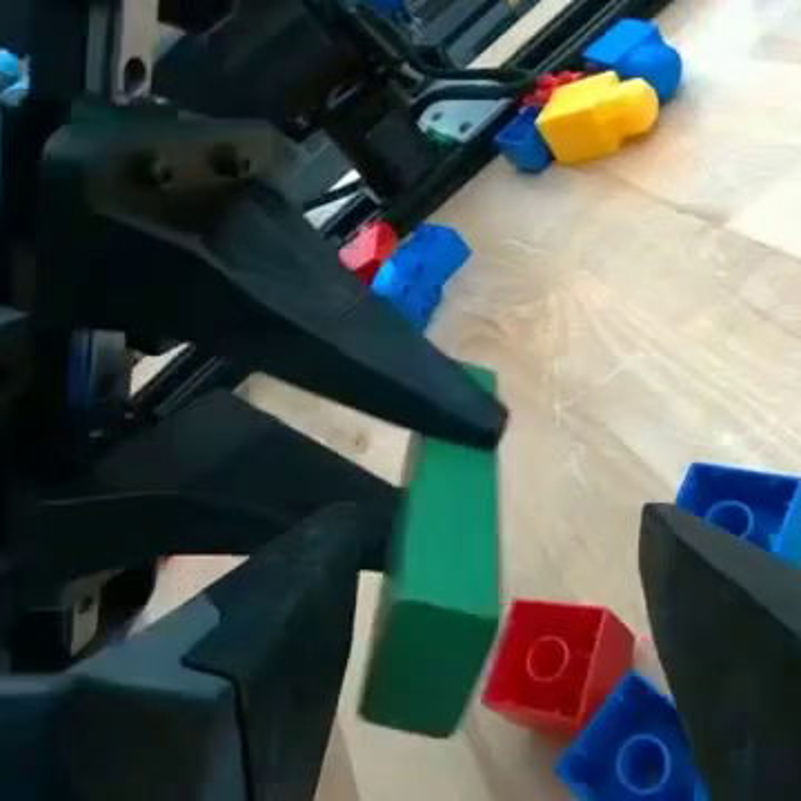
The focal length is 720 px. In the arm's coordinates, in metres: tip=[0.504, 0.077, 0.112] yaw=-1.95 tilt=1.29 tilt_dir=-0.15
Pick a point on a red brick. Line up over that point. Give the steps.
Red brick: pixel (544, 664)
Going straight down, the gripper lands at: (501, 526)
Offset right in the image ≈ -0.048 m (as if seen from straight overhead; perspective puts the point's pixel right of the landing spot)
Offset up in the image ≈ 0.035 m (as if seen from straight overhead; perspective puts the point's pixel below the landing spot)
Image right, in the arm's axes = (cos(yaw), sin(yaw)) = (cos(-1.95), sin(-1.95)) = (-0.370, -0.929)
Image up, in the arm's axes = (-sin(yaw), cos(yaw)) = (0.929, -0.370)
Move = offset right × image right + offset up × image up = -0.048 × (-0.370, -0.929) + 0.035 × (0.929, -0.370) = (0.050, 0.032) m
New position = tip + move = (0.504, 0.077) + (0.050, 0.032) = (0.554, 0.109) m
Length of the move = √(0.050² + 0.032²) = 0.059 m
Lined up already (within 0.02 m)? 0.059 ≥ 0.02, so no
